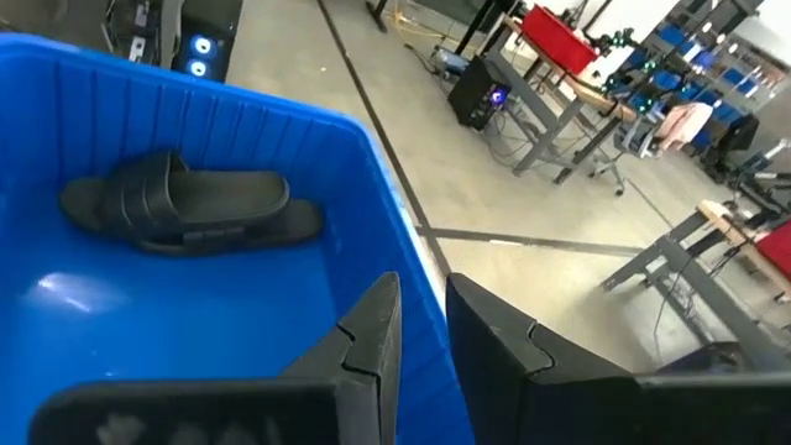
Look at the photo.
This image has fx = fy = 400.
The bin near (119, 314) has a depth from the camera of 0.462 m.
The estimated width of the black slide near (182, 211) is 0.116 m.
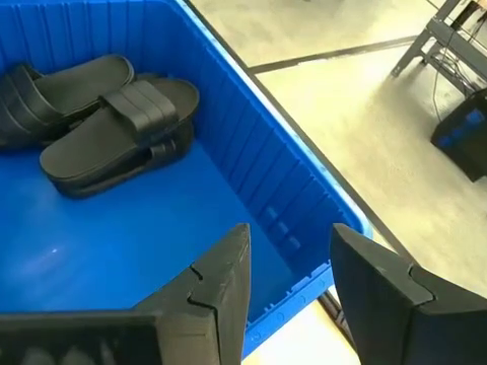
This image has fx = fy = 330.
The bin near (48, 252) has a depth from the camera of 0.472 m.
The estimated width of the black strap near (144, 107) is 0.099 m.
